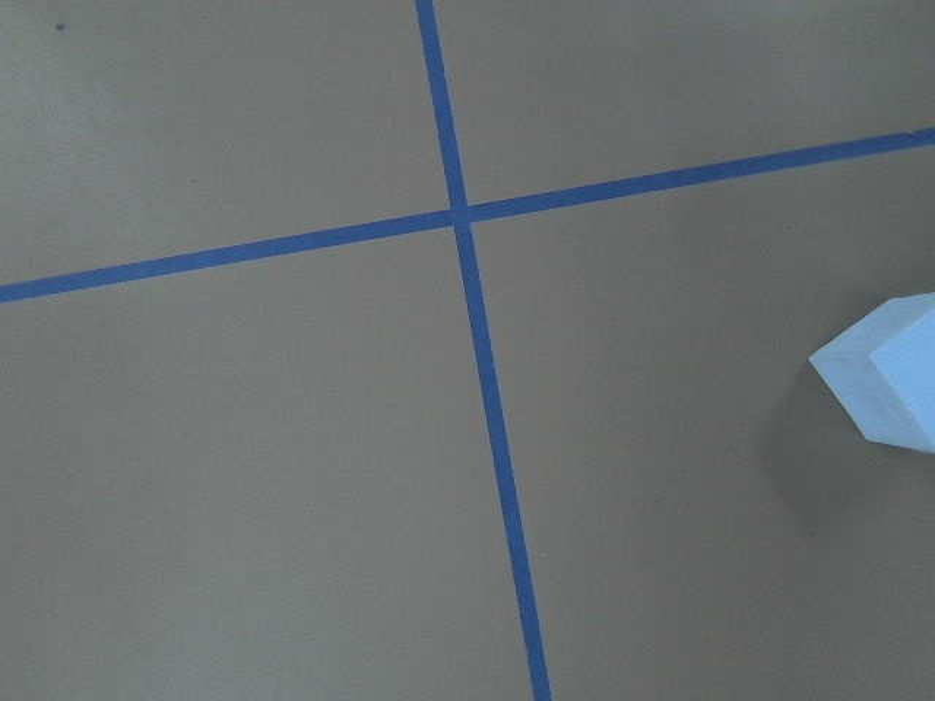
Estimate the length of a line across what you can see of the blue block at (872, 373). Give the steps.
Physical span ≈ 7.1 cm
Endpoints: (872, 311), (872, 440)
Apparent span = 440 - 311 = 129 px
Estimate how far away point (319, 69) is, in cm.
39.6
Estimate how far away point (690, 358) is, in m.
0.394
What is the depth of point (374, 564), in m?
0.394
